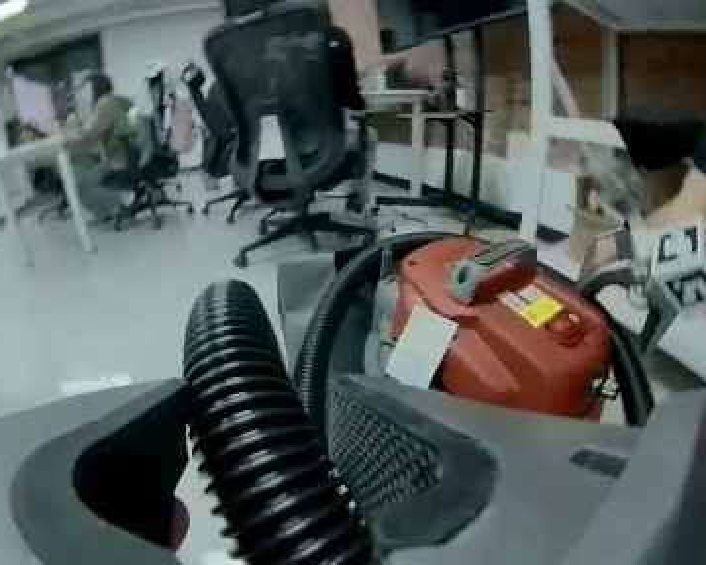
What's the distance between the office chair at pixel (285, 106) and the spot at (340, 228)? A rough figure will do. 0.6 m
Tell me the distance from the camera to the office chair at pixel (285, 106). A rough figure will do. 0.9 m
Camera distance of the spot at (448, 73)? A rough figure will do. 1.3 m
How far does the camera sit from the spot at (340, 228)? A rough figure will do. 1.4 m
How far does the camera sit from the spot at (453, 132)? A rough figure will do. 1.6 m
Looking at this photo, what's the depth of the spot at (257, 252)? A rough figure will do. 1.4 m
